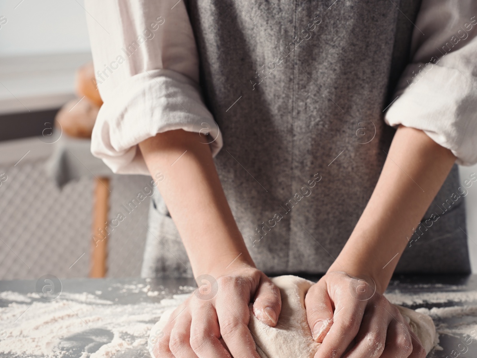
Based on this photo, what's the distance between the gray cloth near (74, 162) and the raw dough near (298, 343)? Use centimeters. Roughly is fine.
I get 100 cm.

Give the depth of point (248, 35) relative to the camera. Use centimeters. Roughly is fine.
I'd estimate 70 cm.

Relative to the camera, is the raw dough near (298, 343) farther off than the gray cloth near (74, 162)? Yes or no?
No.

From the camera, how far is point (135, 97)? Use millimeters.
It's roughly 647 mm from the lens.

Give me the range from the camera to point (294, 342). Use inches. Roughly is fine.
Looks like 21 in.

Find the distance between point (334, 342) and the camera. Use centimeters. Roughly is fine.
It's about 52 cm away.

